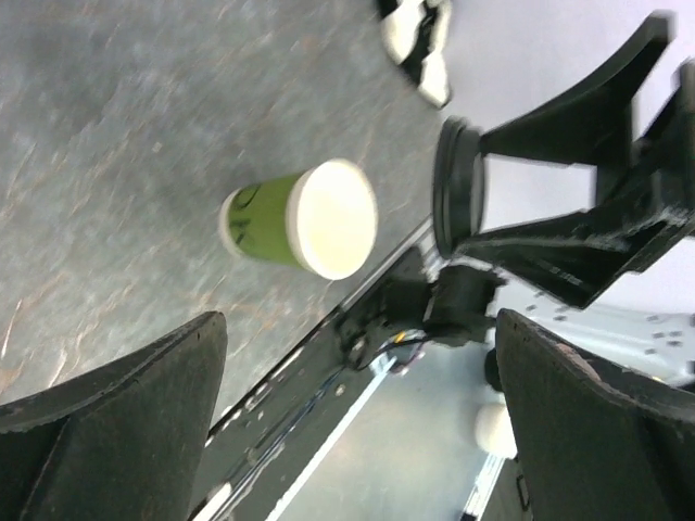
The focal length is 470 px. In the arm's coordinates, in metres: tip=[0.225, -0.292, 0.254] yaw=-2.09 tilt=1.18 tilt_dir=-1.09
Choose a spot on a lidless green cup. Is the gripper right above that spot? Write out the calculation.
Lidless green cup: pixel (298, 219)
Going straight down, the gripper lands at: (54, 295)
Error right in the image: about 0.112 m
Error up in the image: about 0.049 m
Image right, in the arm's axes = (cos(yaw), sin(yaw)) = (cos(-2.09), sin(-2.09)) = (-0.496, -0.868)
Image up, in the arm's axes = (-sin(yaw), cos(yaw)) = (0.868, -0.496)
Move = error right * image right + error up * image up = 0.112 * (-0.496, -0.868) + 0.049 * (0.868, -0.496) = (-0.013, -0.122) m
New position = tip + move = (0.225, -0.292) + (-0.013, -0.122) = (0.212, -0.414) m
Distance to move = sqrt((-0.013)^2 + (-0.122)^2) = 0.123 m
Lined up (within 0.02 m)? 0.123 >= 0.02, so no
